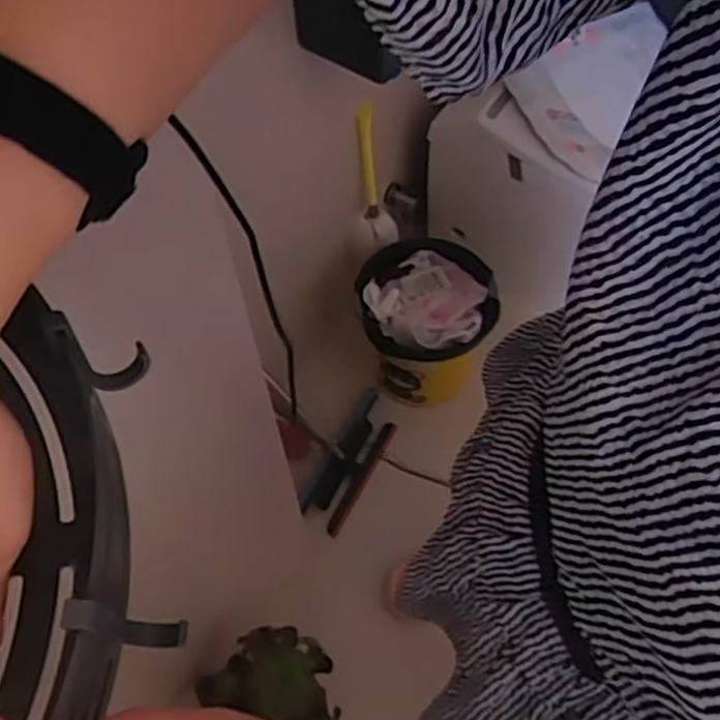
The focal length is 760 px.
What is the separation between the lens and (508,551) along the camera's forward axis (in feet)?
1.62

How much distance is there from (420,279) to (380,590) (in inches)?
25.11

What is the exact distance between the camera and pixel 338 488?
5.129 feet

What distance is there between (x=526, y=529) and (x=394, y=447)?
1.19 m

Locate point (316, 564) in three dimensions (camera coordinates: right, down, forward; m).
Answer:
(-0.087, 0.406, 1.500)

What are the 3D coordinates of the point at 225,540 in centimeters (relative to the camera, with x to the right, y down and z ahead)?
(-24.7, 33.1, 138.5)

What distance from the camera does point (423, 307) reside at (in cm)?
152.4

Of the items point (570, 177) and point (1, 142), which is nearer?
point (1, 142)

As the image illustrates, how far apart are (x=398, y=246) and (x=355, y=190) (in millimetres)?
165

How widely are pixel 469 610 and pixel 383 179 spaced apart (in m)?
1.21

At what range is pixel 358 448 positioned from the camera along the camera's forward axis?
159.1 centimetres

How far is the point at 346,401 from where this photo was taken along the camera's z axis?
5.424ft

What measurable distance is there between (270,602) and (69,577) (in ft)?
3.83

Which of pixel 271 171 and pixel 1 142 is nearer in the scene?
pixel 1 142

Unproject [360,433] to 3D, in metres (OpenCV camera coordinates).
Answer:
(0.001, 0.157, 1.609)

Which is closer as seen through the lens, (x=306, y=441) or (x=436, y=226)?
(x=306, y=441)

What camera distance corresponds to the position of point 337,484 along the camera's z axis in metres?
1.56

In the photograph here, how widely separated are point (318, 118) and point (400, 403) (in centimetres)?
62.4

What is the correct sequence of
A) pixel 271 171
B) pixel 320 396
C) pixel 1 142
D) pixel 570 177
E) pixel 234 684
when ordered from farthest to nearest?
pixel 320 396 → pixel 271 171 → pixel 570 177 → pixel 234 684 → pixel 1 142

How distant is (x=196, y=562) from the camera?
134.2 centimetres

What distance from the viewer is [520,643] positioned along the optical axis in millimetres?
490

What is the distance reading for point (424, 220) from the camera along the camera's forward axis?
1704 mm

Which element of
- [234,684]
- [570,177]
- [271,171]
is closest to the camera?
[234,684]
